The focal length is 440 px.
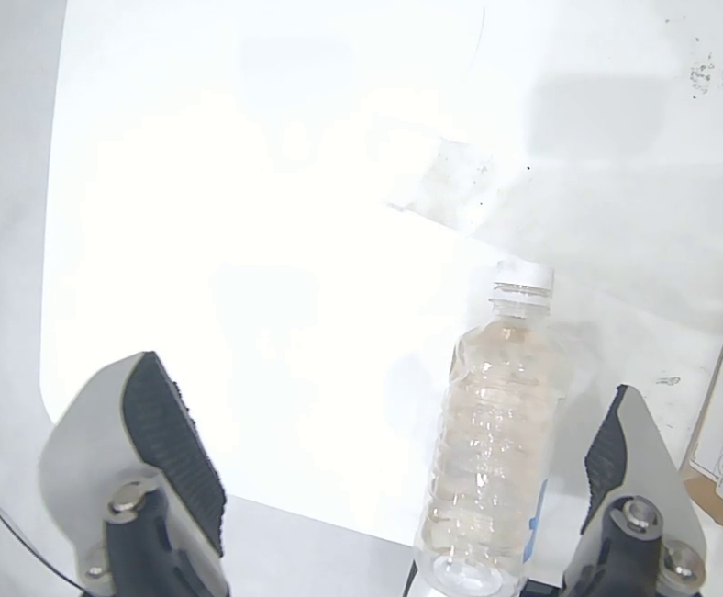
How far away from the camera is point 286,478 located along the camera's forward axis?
296 millimetres

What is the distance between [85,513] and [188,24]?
312mm

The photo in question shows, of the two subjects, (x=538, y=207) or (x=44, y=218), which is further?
(x=44, y=218)

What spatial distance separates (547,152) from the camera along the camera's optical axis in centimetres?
25.2

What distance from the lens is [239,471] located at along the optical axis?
30.5cm

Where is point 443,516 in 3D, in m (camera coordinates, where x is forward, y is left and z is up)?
(0.219, -0.044, -0.116)

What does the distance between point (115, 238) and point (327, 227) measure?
15.5cm

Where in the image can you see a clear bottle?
[497,448]

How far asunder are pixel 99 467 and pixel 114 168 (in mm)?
286

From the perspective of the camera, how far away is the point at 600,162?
0.245 metres

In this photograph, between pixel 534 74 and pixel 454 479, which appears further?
pixel 534 74

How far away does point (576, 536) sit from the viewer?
249 mm

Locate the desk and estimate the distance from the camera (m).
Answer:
(233, 154), 0.298 m

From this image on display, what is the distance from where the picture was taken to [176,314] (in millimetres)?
312

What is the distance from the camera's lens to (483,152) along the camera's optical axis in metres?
0.261

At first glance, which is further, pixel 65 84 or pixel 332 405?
pixel 65 84

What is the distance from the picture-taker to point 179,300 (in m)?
0.311

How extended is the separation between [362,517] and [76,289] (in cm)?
26.4

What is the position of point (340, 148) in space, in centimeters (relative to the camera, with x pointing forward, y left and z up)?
(28.1, 1.2, 9.0)
